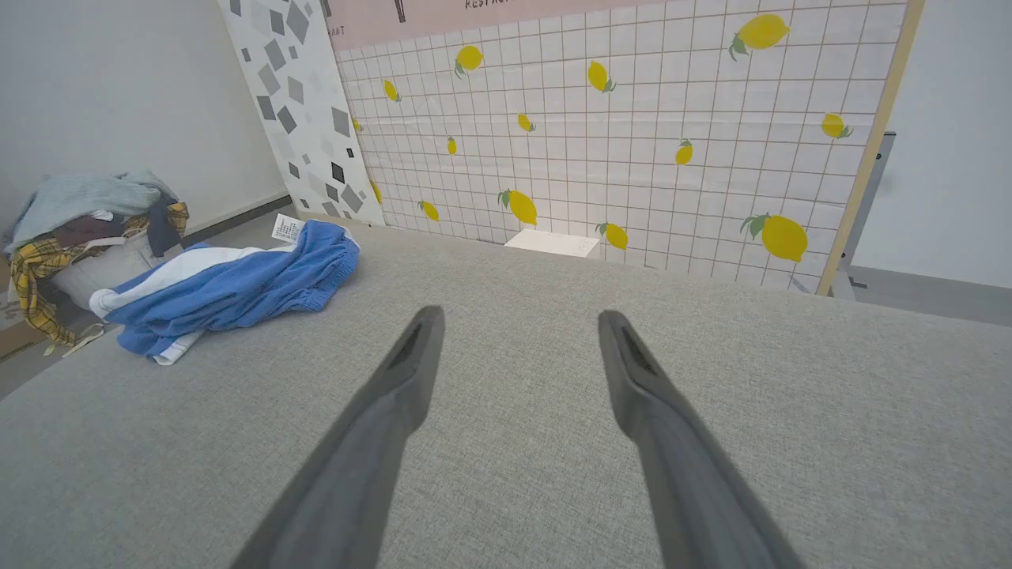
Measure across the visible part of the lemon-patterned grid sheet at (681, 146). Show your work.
Actual size ≈ 120.1 cm
Edge pixels: (362, 146), (865, 146)
Apparent size = 865 − 362 = 503 px
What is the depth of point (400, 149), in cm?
114.6
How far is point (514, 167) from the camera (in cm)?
97.3
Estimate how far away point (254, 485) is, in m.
0.236
